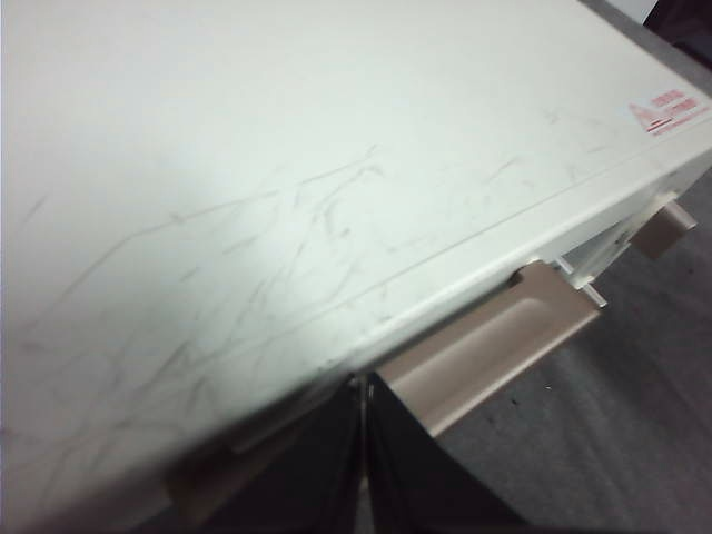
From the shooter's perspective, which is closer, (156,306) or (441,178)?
(156,306)

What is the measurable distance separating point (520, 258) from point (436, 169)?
0.134 feet

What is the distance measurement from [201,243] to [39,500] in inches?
2.62

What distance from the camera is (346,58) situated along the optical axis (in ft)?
0.65

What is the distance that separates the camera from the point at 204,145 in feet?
0.51

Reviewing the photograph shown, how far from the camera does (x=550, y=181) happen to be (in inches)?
7.15

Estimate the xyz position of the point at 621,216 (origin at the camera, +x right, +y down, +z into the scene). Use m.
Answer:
(0.109, -0.022, 0.216)

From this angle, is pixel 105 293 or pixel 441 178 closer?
pixel 105 293

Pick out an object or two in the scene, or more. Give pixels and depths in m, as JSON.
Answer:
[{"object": "handle", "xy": [490, 346], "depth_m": 0.151}]

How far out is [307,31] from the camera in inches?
7.91

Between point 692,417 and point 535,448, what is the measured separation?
5.47 inches

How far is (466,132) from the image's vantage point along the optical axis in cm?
18.7

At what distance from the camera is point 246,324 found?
12.5 centimetres

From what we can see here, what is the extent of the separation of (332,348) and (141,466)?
0.159 feet

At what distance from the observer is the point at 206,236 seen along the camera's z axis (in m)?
0.14

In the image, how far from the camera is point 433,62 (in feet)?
0.68

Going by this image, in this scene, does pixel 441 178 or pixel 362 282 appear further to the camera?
pixel 441 178

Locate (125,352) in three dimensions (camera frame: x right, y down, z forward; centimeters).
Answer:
(-5.4, 1.9, 11.4)
